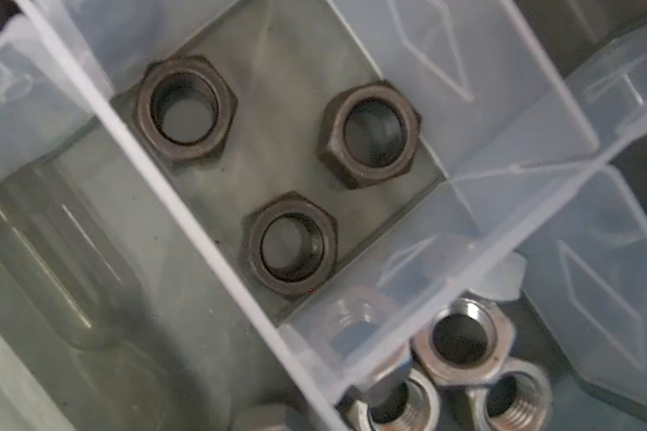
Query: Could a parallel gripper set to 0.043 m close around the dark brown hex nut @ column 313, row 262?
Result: Yep.
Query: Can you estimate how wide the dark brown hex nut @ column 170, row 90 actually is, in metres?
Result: The dark brown hex nut @ column 170, row 90: about 0.023 m.
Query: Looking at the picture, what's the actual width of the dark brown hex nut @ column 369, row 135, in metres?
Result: 0.027 m or so.
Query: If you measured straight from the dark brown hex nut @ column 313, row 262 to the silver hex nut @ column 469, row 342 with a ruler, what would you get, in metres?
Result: About 0.046 m, straight-line.
